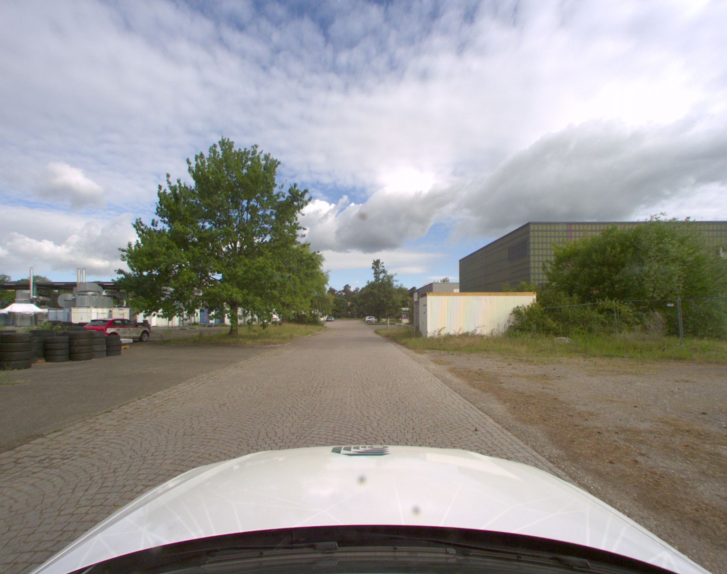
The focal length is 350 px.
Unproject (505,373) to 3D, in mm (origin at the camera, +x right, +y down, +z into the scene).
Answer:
(3736, 2270, 9097)

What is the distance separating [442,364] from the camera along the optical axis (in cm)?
1080

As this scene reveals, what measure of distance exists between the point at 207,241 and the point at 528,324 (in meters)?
17.3

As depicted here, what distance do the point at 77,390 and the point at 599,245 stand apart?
23.7 m

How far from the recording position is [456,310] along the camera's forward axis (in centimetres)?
1937

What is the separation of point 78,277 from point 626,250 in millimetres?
67944

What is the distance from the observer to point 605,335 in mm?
16301

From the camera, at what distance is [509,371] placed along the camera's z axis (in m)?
9.44

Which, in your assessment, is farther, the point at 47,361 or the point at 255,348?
the point at 255,348

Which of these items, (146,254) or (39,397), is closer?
(39,397)

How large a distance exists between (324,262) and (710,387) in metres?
35.6

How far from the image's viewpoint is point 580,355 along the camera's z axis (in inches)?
514

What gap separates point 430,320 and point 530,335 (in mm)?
4982

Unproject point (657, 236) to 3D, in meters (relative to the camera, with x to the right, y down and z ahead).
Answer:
(14.70, -2.45, 18.04)

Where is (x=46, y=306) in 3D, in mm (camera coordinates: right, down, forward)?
(-52879, 3292, 56651)

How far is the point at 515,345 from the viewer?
52.9 ft

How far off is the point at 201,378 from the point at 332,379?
3.40m

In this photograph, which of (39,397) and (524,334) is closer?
(39,397)

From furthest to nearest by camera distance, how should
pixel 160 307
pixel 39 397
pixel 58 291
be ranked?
pixel 58 291, pixel 160 307, pixel 39 397

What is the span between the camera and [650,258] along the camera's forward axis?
18046 millimetres

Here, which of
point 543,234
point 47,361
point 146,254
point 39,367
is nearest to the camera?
point 39,367

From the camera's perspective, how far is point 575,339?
1606 cm

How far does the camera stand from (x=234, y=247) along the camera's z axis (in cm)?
2151
